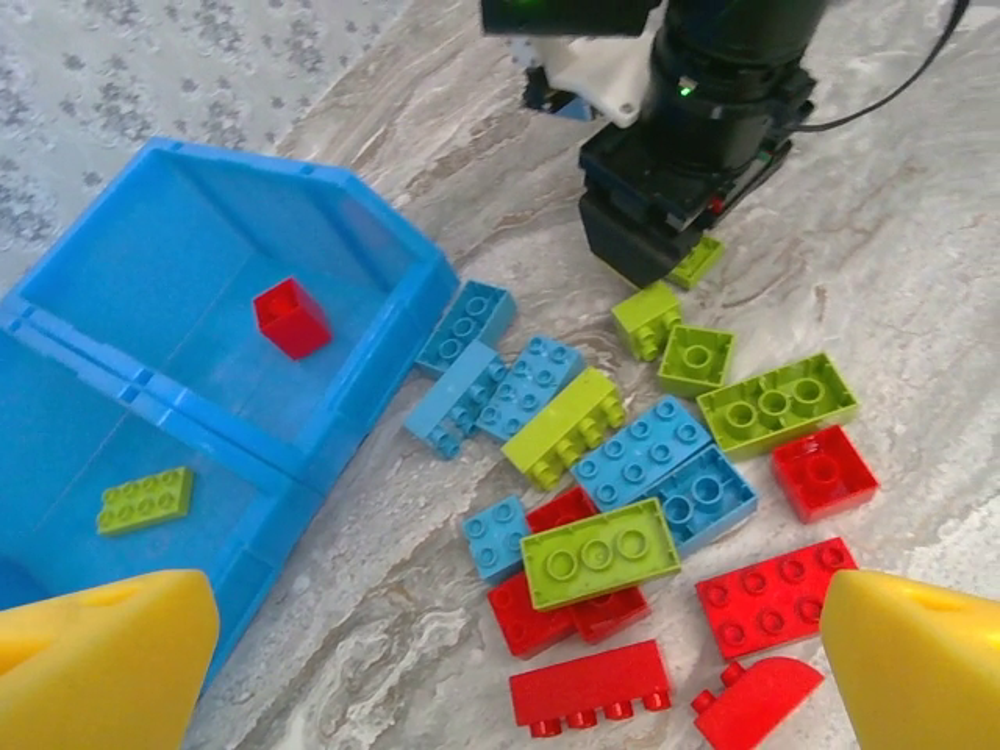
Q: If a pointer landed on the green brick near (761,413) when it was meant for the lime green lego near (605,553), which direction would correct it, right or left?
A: left
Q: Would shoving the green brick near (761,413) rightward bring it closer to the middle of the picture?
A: no
